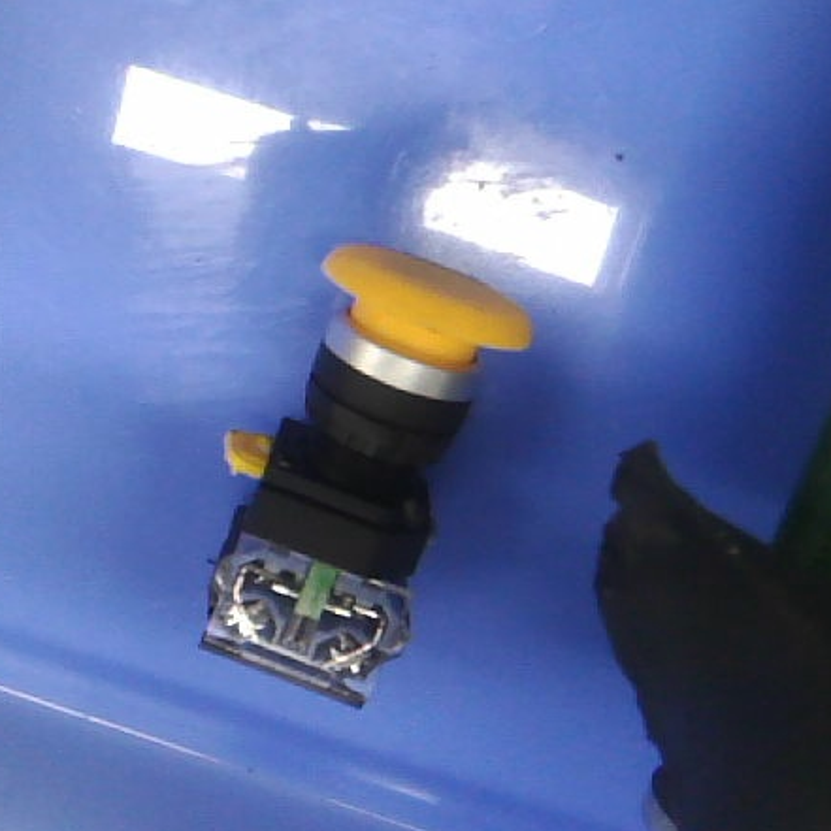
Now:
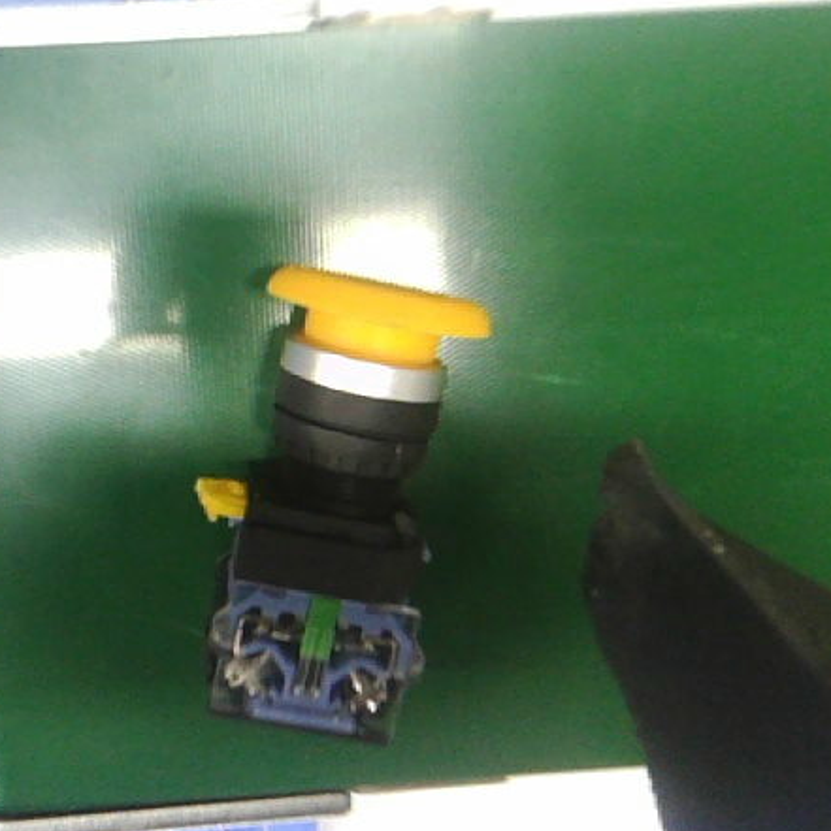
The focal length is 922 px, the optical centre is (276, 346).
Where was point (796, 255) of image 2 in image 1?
out of view
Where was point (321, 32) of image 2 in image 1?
out of view
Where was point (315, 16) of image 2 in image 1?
out of view
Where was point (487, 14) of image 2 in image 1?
out of view
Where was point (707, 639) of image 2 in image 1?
on the gripper
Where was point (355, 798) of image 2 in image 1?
out of view
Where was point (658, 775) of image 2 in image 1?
on the gripper
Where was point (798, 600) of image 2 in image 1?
on the gripper
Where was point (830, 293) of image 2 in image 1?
out of view
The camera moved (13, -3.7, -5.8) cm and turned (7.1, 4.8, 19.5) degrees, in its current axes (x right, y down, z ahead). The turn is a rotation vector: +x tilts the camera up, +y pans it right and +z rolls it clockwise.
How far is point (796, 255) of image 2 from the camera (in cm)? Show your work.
In image 1: out of view, so can't triangulate
Depth by eye ≈ 18.2 cm
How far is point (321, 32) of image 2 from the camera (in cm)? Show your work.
In image 1: out of view, so can't triangulate
Depth by eye ≈ 17.5 cm
